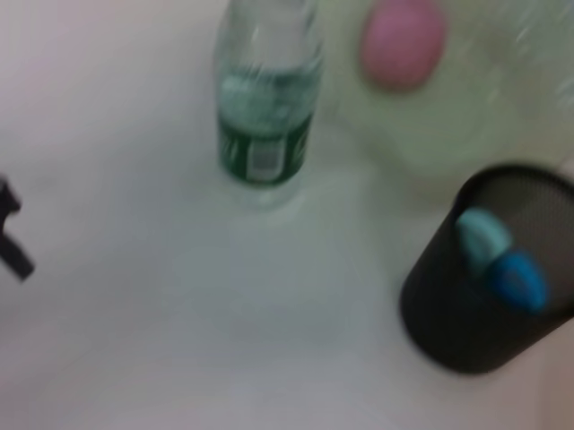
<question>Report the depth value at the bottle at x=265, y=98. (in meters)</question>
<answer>Somewhere near 0.288 m.</answer>
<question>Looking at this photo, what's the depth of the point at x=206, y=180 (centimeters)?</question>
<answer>That's 39.0 cm.</answer>
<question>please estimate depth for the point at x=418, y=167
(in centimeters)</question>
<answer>About 41.1 cm.</answer>
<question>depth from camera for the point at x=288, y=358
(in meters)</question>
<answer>That's 0.332 m.</answer>
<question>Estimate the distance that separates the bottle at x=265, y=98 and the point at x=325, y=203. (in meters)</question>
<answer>Around 0.121 m.</answer>
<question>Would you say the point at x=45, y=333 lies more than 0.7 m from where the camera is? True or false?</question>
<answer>false</answer>
